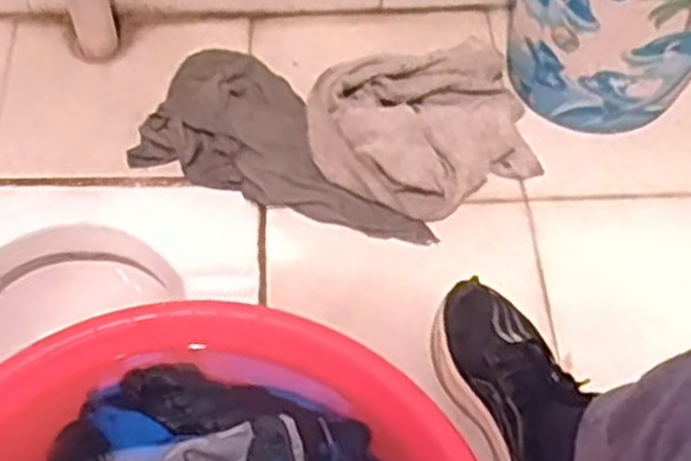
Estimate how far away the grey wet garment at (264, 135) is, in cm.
102.9
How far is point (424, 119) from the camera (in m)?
0.974
